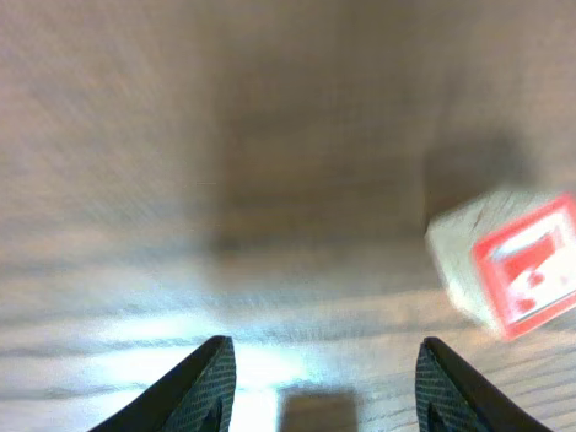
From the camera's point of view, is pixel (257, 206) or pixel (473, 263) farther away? Pixel (257, 206)
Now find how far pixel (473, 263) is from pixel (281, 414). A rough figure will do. About 81 mm
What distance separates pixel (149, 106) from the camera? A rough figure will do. About 122 mm
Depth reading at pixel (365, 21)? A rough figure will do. About 122 mm
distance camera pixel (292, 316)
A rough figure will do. About 131 mm
